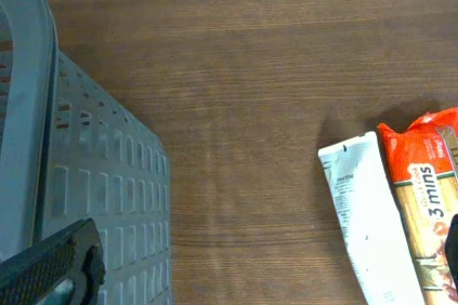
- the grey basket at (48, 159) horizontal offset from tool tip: 3.8 inches left
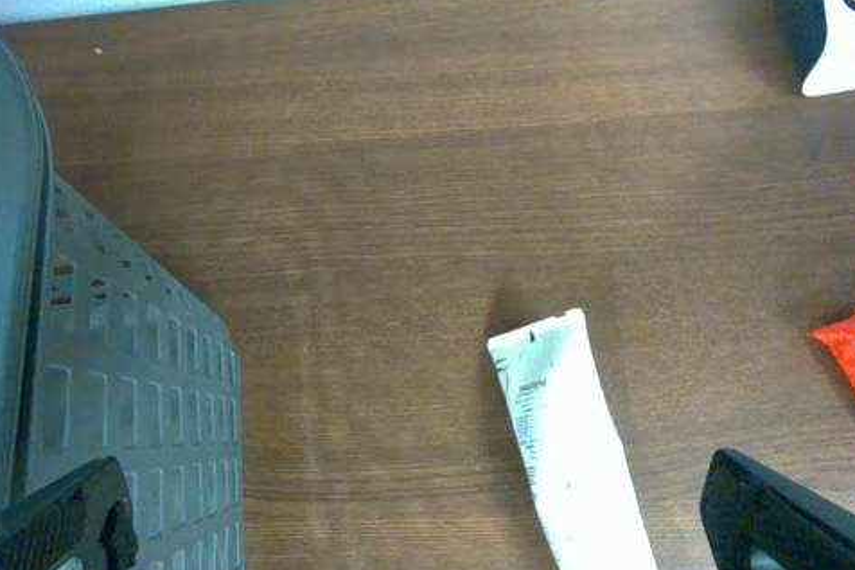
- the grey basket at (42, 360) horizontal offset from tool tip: 3.8 inches left
